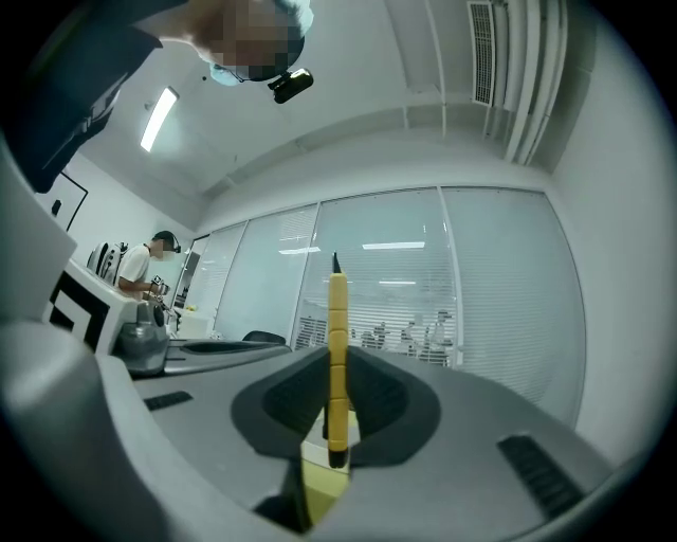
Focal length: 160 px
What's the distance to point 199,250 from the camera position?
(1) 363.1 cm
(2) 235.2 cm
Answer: (2) 235.2 cm
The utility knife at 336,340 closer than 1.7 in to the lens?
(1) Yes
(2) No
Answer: (2) No
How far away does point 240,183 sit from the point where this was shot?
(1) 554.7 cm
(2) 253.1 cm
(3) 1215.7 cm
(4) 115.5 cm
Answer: (2) 253.1 cm
